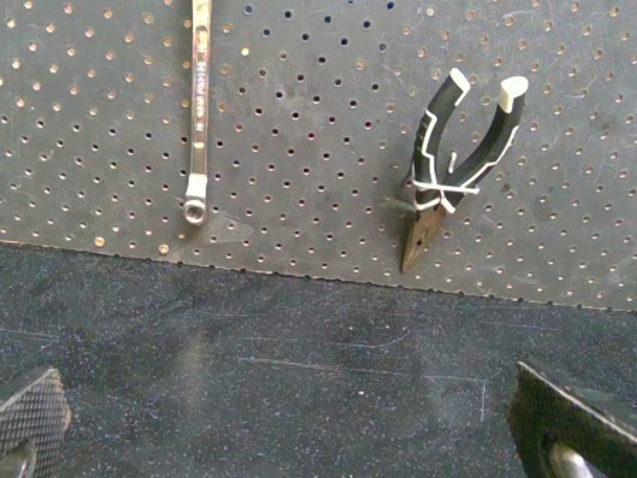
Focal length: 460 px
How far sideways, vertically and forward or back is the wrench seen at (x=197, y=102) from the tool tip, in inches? The move is 2.7 in to the left, 0.3 in up and 9.6 in forward.
